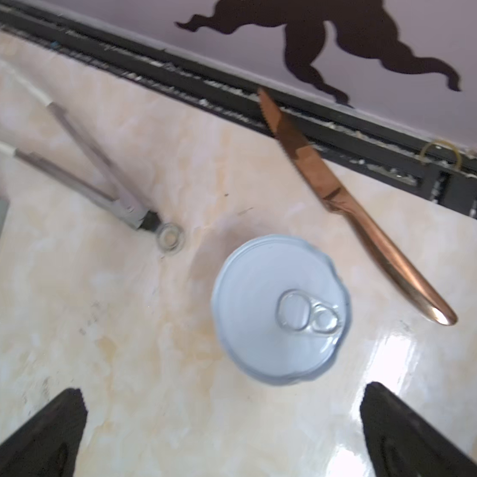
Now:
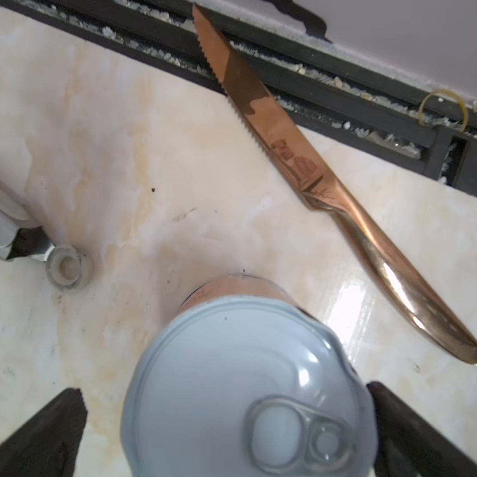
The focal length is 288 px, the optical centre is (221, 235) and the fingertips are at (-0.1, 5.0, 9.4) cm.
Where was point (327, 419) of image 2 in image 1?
[325, 306]
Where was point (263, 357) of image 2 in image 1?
[289, 270]
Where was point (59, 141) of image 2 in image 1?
[171, 164]
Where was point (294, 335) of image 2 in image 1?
[308, 259]
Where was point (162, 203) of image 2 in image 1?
[231, 203]
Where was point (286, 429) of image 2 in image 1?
[301, 310]
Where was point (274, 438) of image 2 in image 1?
[294, 314]
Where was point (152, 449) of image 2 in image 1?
[226, 319]
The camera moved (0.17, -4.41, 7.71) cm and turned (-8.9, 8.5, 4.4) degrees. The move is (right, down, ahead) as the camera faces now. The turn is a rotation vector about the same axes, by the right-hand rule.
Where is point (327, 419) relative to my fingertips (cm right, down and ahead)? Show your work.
In image 1: (325, 306)
Lens distortion: small
Corrected for the turn = (325, 306) rotated by (8.9, -8.5, -4.4) degrees = (280, 252)
Disparity in y = 252 - 419 = -167 px
Pixels from centre = 252 - 235 = 17 px
Depth = (focal length * move down - pixels from centre * move ahead) / disparity = (288 * (-4.41) - 17 * 7.71) / (-167) = (-1270.08 - 131.07) / (-167) = -1401.15 / (-167) = 8.4 cm
Right of the camera ≈ 3.1 cm
Down from the camera ≈ 5.0 cm
From the fingertips = (right, down, depth) - fingertips = (3.1, 5.0, 8.4) - (-0.1, 5.0, 9.4) = (3.2, 0.0, -1.0) cm
Between the fingers? maybe
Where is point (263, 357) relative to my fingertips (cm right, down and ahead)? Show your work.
In image 1: (289, 270)
Lens distortion: small
Corrected for the turn = (289, 270) rotated by (8.9, -8.5, -4.4) degrees = (246, 221)
Disparity in y = 221 - 357 = -136 px
Pixels from centre = 221 - 235 = -14 px
Depth = (focal length * move down - pixels from centre * move ahead) / disparity = (288 * (-4.41) - (-14) * 7.71) / (-136) = (-1270.08 - (-107.94)) / (-136) = -1162.14 / (-136) = 8.5 cm
Right of the camera ≈ 1.2 cm
Down from the camera ≈ 3.4 cm
From the fingertips = (right, down, depth) - fingertips = (1.2, 3.4, 8.5) - (-0.1, 5.0, 9.4) = (1.3, -1.6, -0.9) cm
Between the fingers? no
